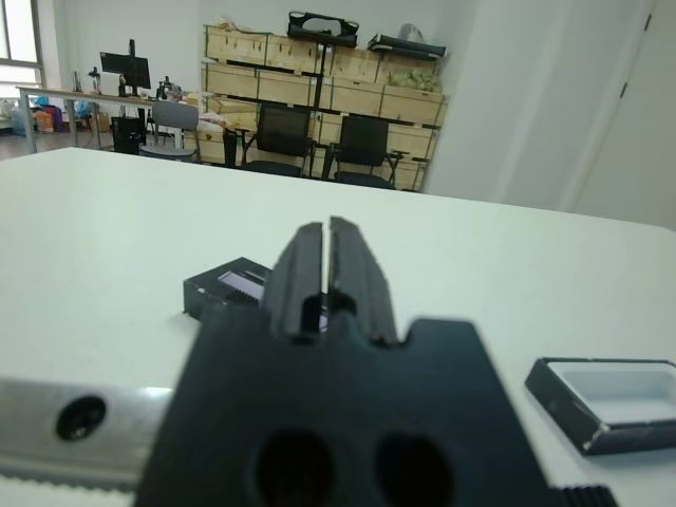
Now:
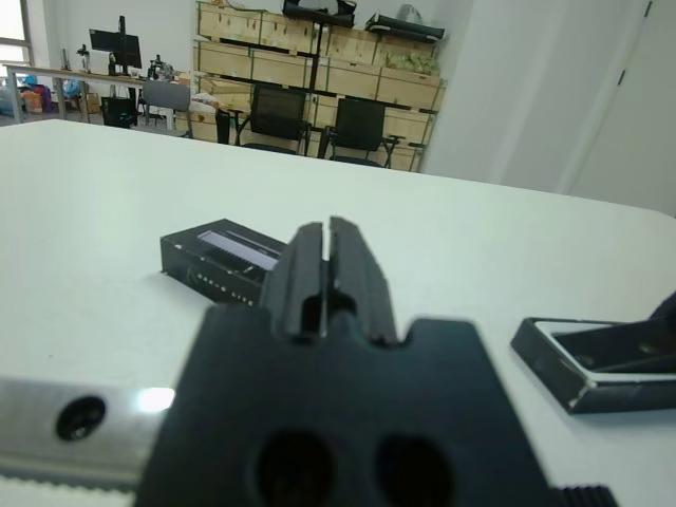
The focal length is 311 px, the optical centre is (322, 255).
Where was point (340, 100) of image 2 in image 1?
[344, 118]
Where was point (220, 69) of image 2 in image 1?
[227, 89]
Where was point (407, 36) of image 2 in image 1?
[408, 54]
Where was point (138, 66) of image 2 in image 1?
[148, 86]
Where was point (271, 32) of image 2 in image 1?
[277, 53]
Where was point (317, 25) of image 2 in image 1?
[321, 46]
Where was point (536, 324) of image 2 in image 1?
[549, 365]
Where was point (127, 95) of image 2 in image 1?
[136, 115]
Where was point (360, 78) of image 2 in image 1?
[364, 96]
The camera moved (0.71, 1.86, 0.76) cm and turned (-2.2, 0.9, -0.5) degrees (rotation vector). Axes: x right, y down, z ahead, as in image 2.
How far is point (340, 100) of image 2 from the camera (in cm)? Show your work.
In image 1: (344, 118)
Lens distortion: small
Without the rotation = (344, 118) rotated by (2.2, -0.9, 0.5) degrees = (341, 104)
Parallax in y = 104 − 100 = 4 px, too small to triangulate
Estimated depth ≈ 227.3 cm
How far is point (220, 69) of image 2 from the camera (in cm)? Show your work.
In image 1: (227, 89)
Lens distortion: small
Without the rotation = (227, 89) rotated by (2.2, -0.9, 0.5) degrees = (221, 72)
Parallax in y = 72 − 69 = 3 px, too small to triangulate
Estimated depth ≈ 240.6 cm
